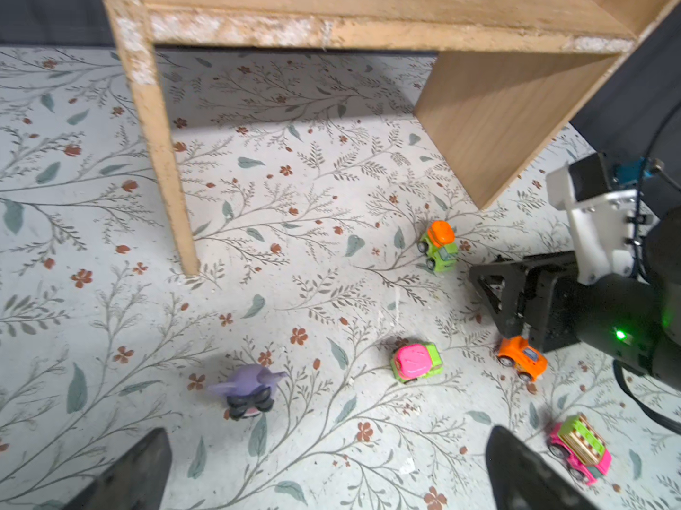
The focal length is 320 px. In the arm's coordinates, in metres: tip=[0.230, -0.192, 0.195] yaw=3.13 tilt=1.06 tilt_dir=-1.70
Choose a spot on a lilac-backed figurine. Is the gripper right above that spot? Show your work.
Lilac-backed figurine: at (250, 393)
Spot straight below the gripper: (275, 471)
Error right in the image: about -0.025 m
Error up in the image: about 0.043 m
Image right, in the arm's axes = (cos(yaw), sin(yaw)) = (cos(3.13), sin(3.13)) = (-1.000, 0.012)
Image up, in the arm's axes = (-sin(yaw), cos(yaw)) = (-0.012, -1.000)
Move = error right * image right + error up * image up = -0.025 * (-1.000, 0.012) + 0.043 * (-0.012, -1.000) = (0.024, -0.043) m
Goal = tip + move = (0.230, -0.192) + (0.024, -0.043) = (0.254, -0.235) m
Length of the move = sqrt(0.024^2 + (-0.043)^2) = 0.049 m
Lined up (within 0.02 m)? 0.049 >= 0.02, so no
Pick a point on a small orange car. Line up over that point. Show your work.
Small orange car: at (523, 358)
Spot straight below the gripper: (275, 471)
Error right in the image: about 0.239 m
Error up in the image: about 0.091 m
Image right, in the arm's axes = (cos(yaw), sin(yaw)) = (cos(3.13), sin(3.13)) = (-1.000, 0.012)
Image up, in the arm's axes = (-sin(yaw), cos(yaw)) = (-0.012, -1.000)
Move = error right * image right + error up * image up = 0.239 * (-1.000, 0.012) + 0.091 * (-0.012, -1.000) = (-0.240, -0.088) m
Goal = tip + move = (0.230, -0.192) + (-0.240, -0.088) = (-0.010, -0.280) m
Length of the move = sqrt((-0.240)^2 + (-0.088)^2) = 0.256 m
Already lined up (within 0.02 m)? 0.256 >= 0.02, so no
